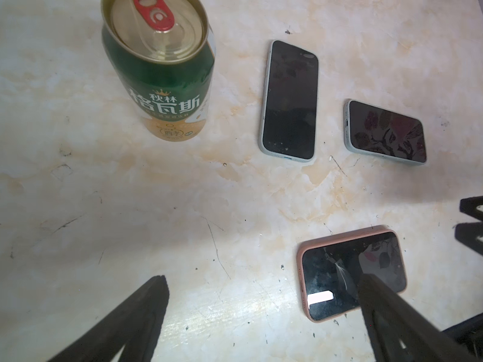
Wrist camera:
Prompt: Is the pink-cased phone inside a full-height crop that spans from the image's right edge to the gripper?
Response: Yes.

Prompt: If the gripper must move away from the pink-cased phone, should it shift left or right in this view?
Response: Left.

